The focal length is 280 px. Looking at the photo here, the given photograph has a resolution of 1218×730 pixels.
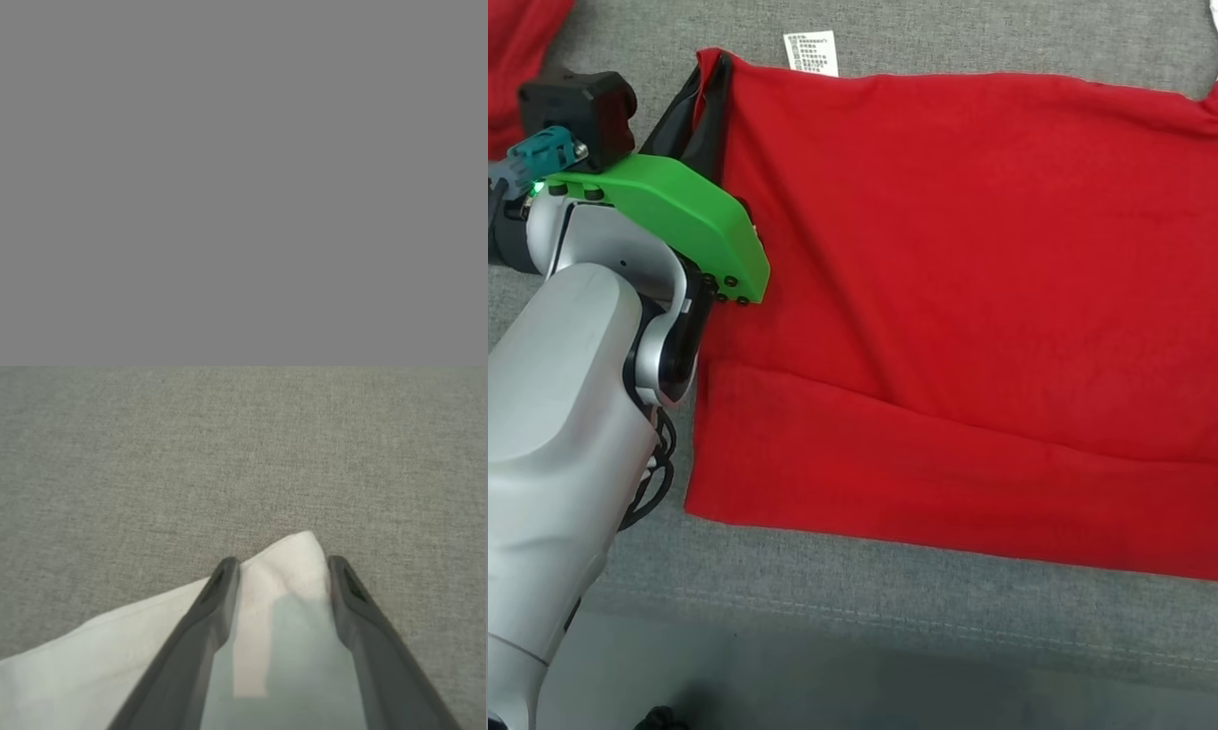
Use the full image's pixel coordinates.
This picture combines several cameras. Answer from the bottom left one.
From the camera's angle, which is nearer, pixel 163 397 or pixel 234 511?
pixel 234 511

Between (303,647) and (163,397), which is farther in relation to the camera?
(163,397)

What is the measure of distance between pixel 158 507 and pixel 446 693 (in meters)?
0.123

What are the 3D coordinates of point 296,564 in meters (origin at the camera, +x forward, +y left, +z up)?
(0.101, -0.020, -0.006)

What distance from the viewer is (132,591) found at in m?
0.108

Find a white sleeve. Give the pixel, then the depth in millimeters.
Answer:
(79,663), 102 millimeters

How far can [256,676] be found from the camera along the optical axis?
0.093 meters

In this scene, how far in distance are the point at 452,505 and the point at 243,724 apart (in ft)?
0.363

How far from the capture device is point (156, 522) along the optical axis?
0.381 feet

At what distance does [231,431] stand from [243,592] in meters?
0.074

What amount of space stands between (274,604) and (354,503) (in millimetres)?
51

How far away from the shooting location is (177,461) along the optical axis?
0.125 meters

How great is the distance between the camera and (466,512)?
10.0 cm

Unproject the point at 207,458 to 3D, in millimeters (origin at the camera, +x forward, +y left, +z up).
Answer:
(124, 15, 39)

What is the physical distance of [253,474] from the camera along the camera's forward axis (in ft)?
0.387

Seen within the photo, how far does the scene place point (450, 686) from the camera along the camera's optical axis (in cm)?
8.4

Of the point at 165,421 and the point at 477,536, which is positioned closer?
the point at 477,536

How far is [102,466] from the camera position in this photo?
0.424ft
